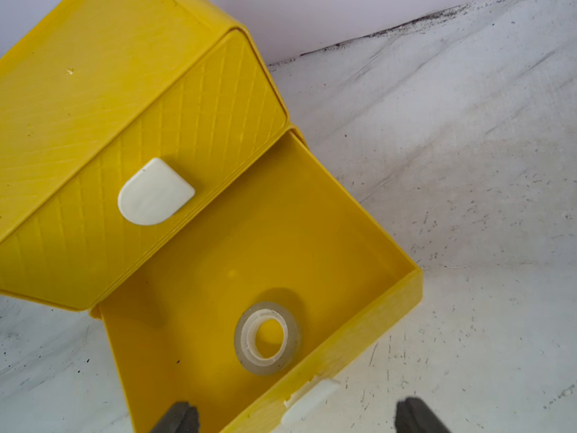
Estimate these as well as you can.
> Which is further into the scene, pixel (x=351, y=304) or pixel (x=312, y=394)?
pixel (x=351, y=304)
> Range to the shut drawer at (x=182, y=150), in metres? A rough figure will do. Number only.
0.20
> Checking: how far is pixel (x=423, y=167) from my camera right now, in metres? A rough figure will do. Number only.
0.35
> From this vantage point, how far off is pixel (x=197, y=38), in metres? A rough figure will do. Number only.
0.18
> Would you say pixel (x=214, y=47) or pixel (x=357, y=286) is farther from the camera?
pixel (x=357, y=286)
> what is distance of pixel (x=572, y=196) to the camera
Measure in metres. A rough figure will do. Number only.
0.28
